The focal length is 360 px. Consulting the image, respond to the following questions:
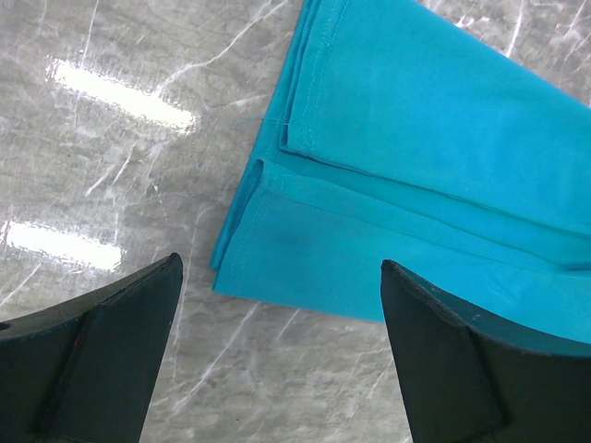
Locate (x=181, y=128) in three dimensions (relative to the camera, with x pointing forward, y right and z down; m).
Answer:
(0.223, -0.070, -0.059)

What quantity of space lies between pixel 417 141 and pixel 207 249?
0.172 meters

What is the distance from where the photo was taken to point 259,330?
264 mm

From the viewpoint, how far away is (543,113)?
0.306m

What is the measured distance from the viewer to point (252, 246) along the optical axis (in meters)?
0.242

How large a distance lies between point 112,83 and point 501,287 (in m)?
0.345

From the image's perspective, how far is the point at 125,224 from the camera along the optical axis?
0.222 m

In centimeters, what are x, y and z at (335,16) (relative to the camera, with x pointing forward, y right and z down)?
(23.4, 2.7, -13.5)

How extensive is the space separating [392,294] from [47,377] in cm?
10.5

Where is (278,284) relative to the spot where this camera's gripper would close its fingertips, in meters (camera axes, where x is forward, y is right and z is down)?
(0.106, -0.005, 0.025)

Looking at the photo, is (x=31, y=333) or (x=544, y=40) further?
(x=544, y=40)

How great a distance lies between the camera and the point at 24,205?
20.4 centimetres

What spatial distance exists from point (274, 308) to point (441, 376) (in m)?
0.186

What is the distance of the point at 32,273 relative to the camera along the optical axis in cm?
21.1

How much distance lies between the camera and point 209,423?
0.264 metres

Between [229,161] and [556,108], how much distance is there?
28.5 centimetres

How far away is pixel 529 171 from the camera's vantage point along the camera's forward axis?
31.1 centimetres

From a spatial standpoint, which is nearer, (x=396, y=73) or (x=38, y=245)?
(x=38, y=245)

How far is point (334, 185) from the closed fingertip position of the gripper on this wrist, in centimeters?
11.8

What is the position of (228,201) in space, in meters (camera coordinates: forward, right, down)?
(0.240, -0.044, -0.015)

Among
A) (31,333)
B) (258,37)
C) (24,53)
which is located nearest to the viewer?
(31,333)

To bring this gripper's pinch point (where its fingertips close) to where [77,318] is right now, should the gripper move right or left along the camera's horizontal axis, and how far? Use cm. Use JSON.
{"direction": "left", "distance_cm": 4.4}

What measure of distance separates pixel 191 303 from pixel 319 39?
19.5cm

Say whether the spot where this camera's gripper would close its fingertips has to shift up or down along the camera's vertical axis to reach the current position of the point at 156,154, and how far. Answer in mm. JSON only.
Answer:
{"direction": "up", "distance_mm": 60}

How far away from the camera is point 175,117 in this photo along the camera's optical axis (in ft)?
0.724

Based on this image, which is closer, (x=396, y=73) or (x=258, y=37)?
(x=258, y=37)

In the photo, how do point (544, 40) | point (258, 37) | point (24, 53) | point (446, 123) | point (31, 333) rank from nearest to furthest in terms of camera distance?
point (31, 333) < point (24, 53) < point (258, 37) < point (446, 123) < point (544, 40)
